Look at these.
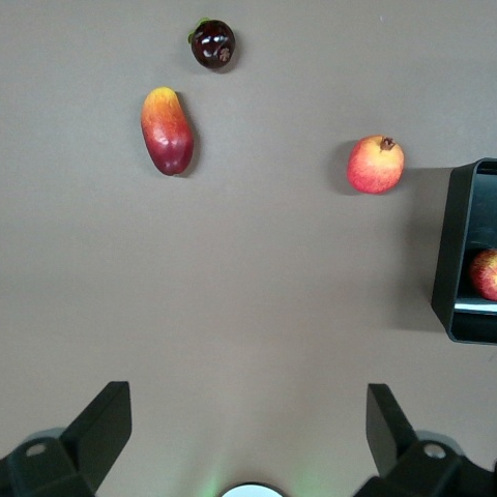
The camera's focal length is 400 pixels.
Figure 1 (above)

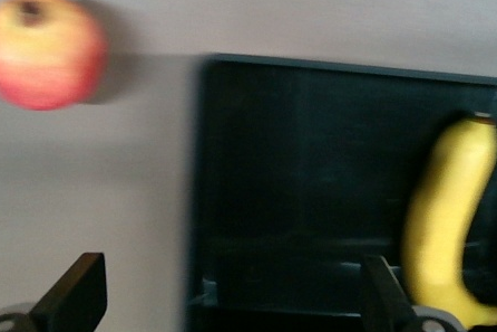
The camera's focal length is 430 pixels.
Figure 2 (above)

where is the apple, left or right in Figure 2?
left
